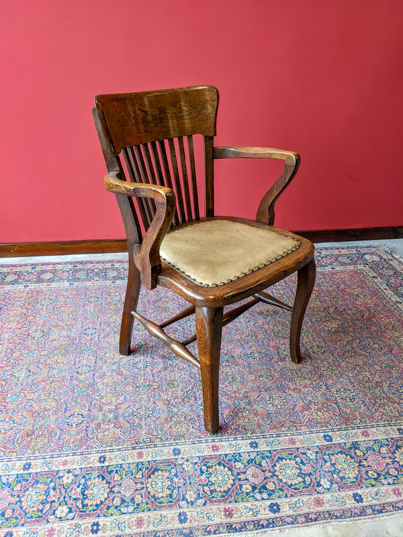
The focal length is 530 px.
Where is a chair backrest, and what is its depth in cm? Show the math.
Location: (160, 145)
Endpoints: (140, 92), (188, 220)
Size in the image = √((188 − 140)² + (220 − 92)²) = 137 px
Actual size ≈ 47.4 cm
Distance from the camera = focal length × actual size / size in the image = 530 × 47.4 / 137 = 183.4 cm
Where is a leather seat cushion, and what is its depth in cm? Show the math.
Location: (223, 250)
Endpoints: (160, 253), (298, 245)
Size in the image = √((298 − 160)² + (253 − 245)²) = 138 px
Actual size ≈ 44.7 cm
Distance from the camera = focal length × actual size / size in the image = 530 × 44.7 / 138 = 171.7 cm
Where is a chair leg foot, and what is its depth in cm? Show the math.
Location: (209, 361)
Endpoints: (208, 307), (211, 432)
Size in the image = √((211 − 208)² + (432 − 307)²) = 125 px
Actual size ≈ 37.2 cm
Distance from the camera = focal length × actual size / size in the image = 530 × 37.2 / 125 = 157.7 cm
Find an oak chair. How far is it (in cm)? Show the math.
Location: (187, 233)
Endpoints: (141, 94), (216, 429)
Size in the image = √((216 − 141)² + (429 − 94)²) = 343 px
Actual size ≈ 113.3 cm
Distance from the camera = focal length × actual size / size in the image = 530 × 113.3 / 343 = 175.1 cm
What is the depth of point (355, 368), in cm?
197.9
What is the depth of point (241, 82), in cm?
250.3
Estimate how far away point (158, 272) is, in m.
1.619
